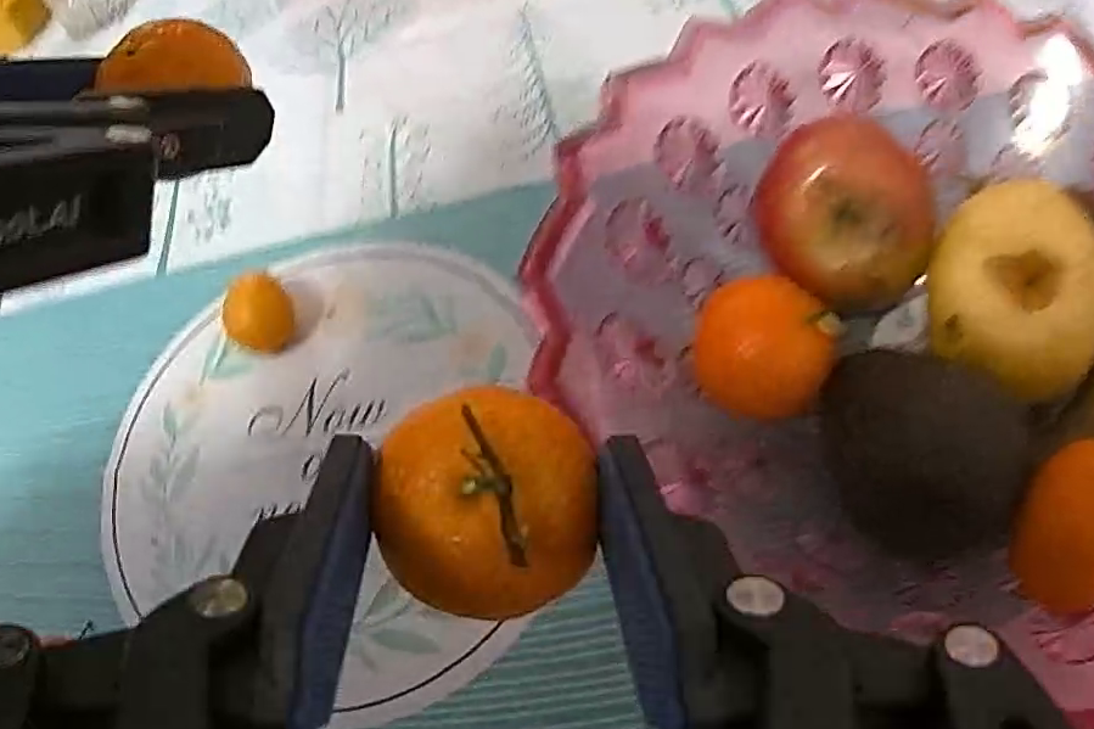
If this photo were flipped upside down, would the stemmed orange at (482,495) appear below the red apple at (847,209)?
no
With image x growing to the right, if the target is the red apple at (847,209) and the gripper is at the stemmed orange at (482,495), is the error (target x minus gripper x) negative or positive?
positive
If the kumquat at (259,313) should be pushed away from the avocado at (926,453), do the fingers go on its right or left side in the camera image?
right
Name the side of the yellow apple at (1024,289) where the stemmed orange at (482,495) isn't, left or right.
right
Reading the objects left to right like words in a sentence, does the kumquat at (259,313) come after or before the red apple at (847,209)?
before
